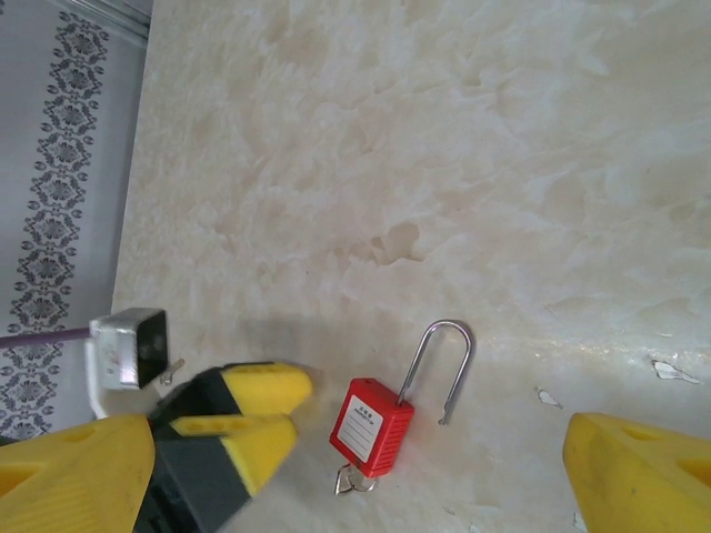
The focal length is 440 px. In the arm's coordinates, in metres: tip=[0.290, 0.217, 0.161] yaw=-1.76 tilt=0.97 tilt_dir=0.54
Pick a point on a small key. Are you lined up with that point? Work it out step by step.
Small key: at (356, 484)
Spot straight below the gripper: (583, 396)
Error right in the image ≈ -0.143 m
Error up in the image ≈ -0.061 m
Image right, in the arm's axes = (cos(yaw), sin(yaw)) = (cos(-1.76), sin(-1.76)) = (-0.188, -0.982)
Image up, in the arm's axes = (-sin(yaw), cos(yaw)) = (0.982, -0.188)
Move = error right × image right + error up × image up = -0.143 × (-0.188, -0.982) + (-0.061) × (0.982, -0.188) = (-0.033, 0.152) m
Target = tip + move = (0.290, 0.217) + (-0.033, 0.152) = (0.257, 0.369) m
Length of the move = √((-0.033)² + 0.152²) = 0.156 m
Lined up (within 0.02 m)? 0.156 ≥ 0.02, so no
